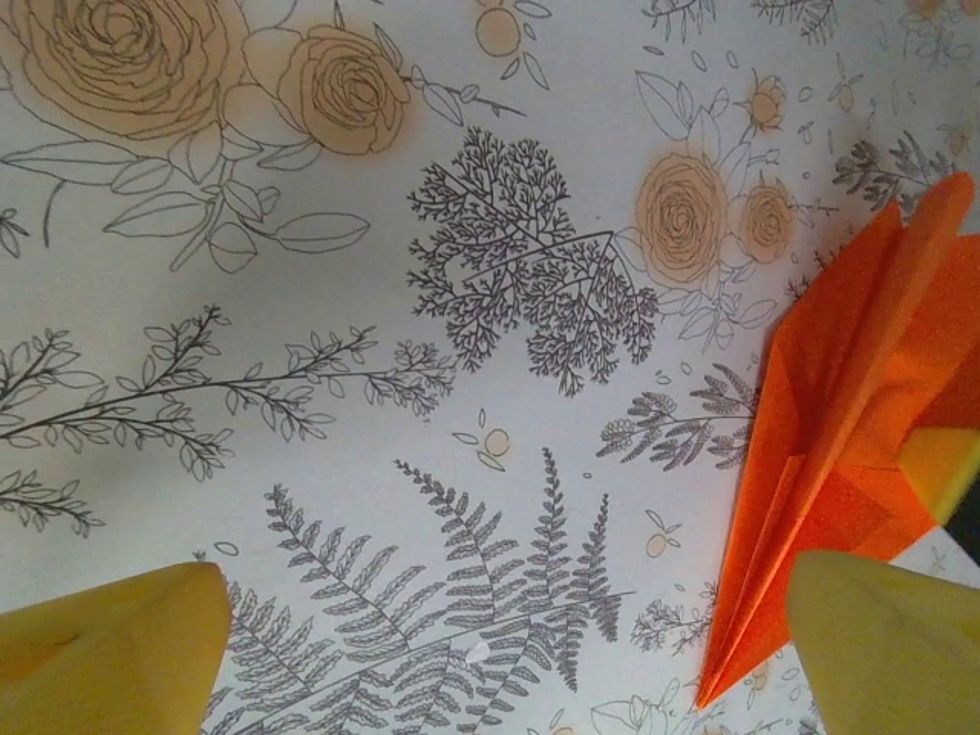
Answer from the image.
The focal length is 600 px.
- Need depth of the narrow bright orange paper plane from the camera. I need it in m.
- 0.206 m.
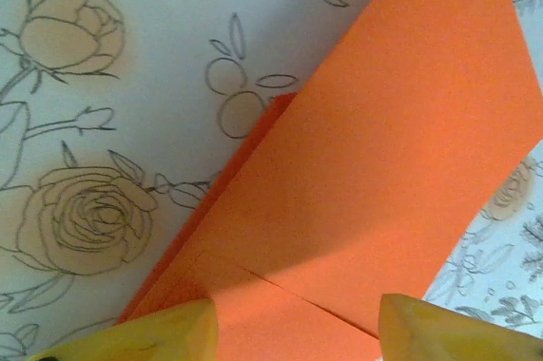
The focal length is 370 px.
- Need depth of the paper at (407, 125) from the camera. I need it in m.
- 0.112 m.
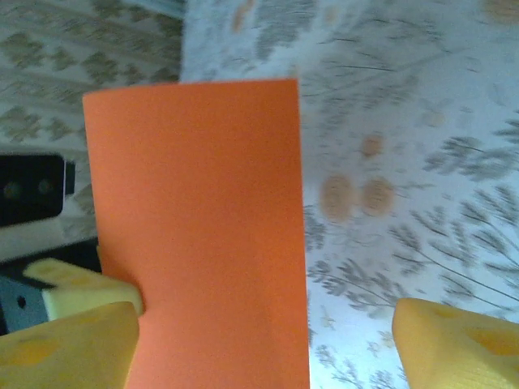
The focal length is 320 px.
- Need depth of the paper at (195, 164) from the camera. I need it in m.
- 0.130 m.
